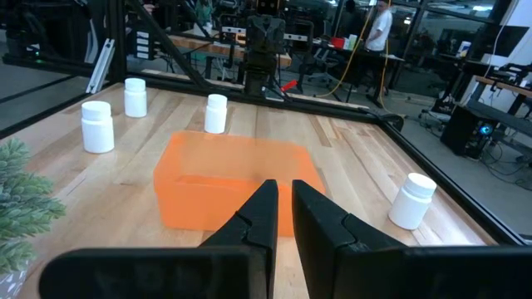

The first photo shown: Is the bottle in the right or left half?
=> Left.
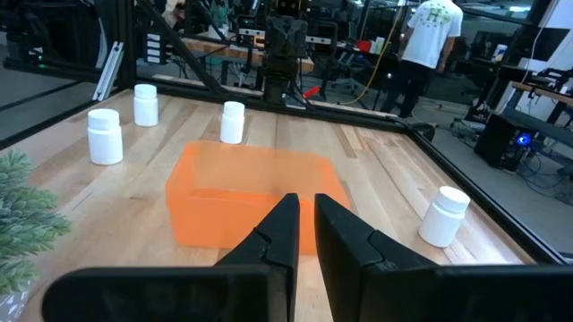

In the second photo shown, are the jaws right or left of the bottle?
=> Right.
